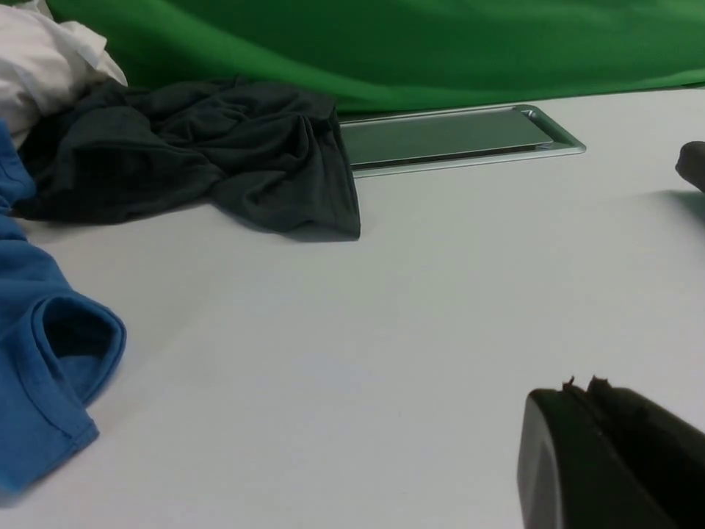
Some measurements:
Operator: Find the depth of the spot at (126, 64). In millimetres, please. Reply in plain English.
Robot: The spot at (126, 64) has a depth from the camera of 578 mm.
Operator: Find the depth of the spot at (102, 64). In millimetres, please. Reply in plain English.
Robot: The spot at (102, 64) has a depth from the camera of 522 mm.
Operator: Find the depth of the spot at (180, 80). In millimetres, please. Reply in plain English.
Robot: The spot at (180, 80) has a depth from the camera of 590 mm.
